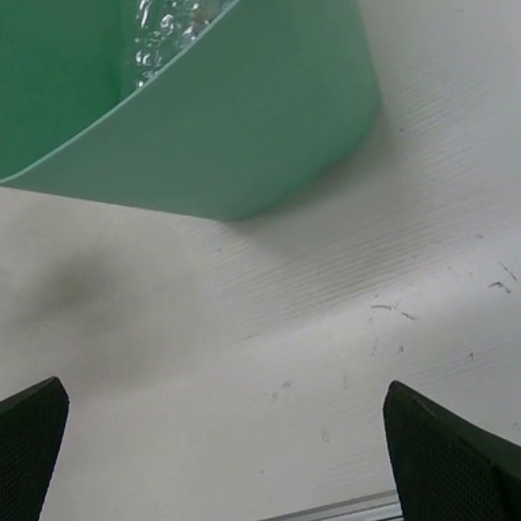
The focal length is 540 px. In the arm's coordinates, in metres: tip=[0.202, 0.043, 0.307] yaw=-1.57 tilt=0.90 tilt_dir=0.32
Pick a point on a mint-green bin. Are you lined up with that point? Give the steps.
Mint-green bin: at (7, 79)
Going straight down, the gripper lands at: (378, 335)
Error right in the picture ≈ -0.179 m
Error up in the picture ≈ 0.150 m
Picture right, in the arm's axes = (cos(yaw), sin(yaw)) = (cos(-1.57), sin(-1.57)) = (0.001, -1.000)
Picture up, in the arm's axes = (-sin(yaw), cos(yaw)) = (1.000, 0.001)
Move = error right × picture right + error up × picture up = -0.179 × (0.001, -1.000) + 0.150 × (1.000, 0.001) = (0.150, 0.179) m
New position = tip + move = (0.202, 0.043) + (0.150, 0.179) = (0.352, 0.222) m
Distance to move = √(0.150² + 0.179²) = 0.234 m
Lined up (within 0.02 m)? 0.234 ≥ 0.02, so no
